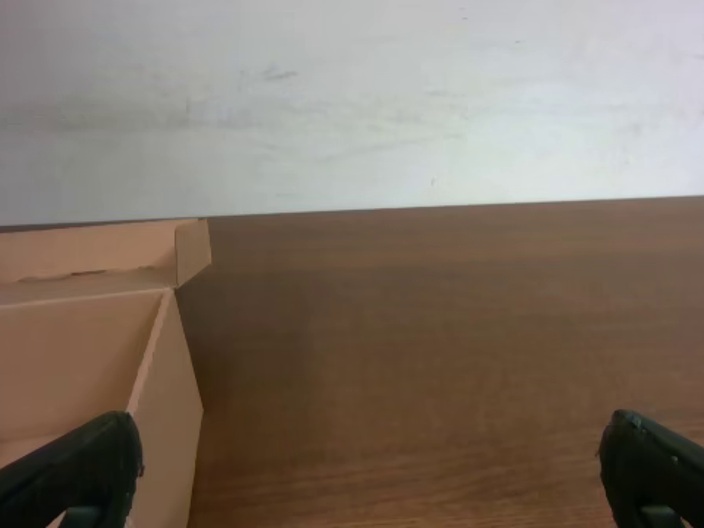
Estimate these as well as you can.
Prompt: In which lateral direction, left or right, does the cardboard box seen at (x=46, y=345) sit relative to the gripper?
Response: left

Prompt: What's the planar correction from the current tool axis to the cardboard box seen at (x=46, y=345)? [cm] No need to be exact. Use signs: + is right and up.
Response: (-19, -9)

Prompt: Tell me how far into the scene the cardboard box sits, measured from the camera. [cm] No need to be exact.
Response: 28

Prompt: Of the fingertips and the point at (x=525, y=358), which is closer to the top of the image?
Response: the point at (x=525, y=358)

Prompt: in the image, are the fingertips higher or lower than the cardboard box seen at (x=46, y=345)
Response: lower

